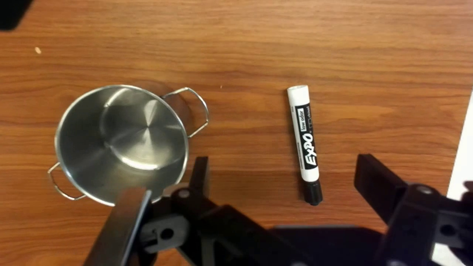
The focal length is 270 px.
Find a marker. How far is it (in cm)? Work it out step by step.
Pixel: (305, 144)
Endpoints: (297, 85), (312, 205)
Apparent span = √((312 − 297)² + (205 − 85)²) = 121 px
True span ≈ 12.5 cm
Distance = focal length × true span ÷ apparent span = 270 × 12.5 ÷ 121 = 27.9 cm
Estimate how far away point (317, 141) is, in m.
0.279
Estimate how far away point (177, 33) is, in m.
0.247
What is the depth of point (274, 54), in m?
0.254
